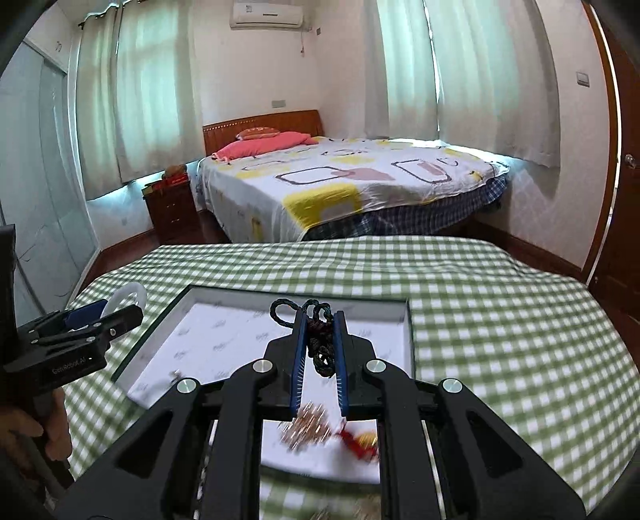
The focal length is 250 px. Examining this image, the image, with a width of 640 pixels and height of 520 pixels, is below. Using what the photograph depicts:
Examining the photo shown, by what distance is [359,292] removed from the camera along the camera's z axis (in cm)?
35.3

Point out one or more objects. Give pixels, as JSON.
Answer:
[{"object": "dark knotted cord bracelet", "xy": [318, 340]}]

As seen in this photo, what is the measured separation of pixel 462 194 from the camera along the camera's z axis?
0.928 m

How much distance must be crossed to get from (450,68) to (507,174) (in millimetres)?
789

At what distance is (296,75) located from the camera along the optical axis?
7.510 feet

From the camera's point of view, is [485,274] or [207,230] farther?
[207,230]

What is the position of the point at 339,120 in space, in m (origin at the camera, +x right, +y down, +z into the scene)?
(0.207, -1.484, 2.372)

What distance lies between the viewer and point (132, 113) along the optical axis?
1.482m

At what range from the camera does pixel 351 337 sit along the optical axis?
0.097 meters

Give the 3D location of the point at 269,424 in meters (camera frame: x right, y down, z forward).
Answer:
(-0.048, 0.159, 0.194)

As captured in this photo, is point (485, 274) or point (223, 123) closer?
point (485, 274)

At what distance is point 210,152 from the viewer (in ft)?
6.943

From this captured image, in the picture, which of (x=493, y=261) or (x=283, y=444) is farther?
(x=493, y=261)

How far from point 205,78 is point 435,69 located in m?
2.139

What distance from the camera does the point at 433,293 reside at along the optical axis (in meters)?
0.330

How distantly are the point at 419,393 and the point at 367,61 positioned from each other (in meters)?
2.315

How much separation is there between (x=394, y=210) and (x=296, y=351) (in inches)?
28.11

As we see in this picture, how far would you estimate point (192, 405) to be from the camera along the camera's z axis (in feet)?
0.184
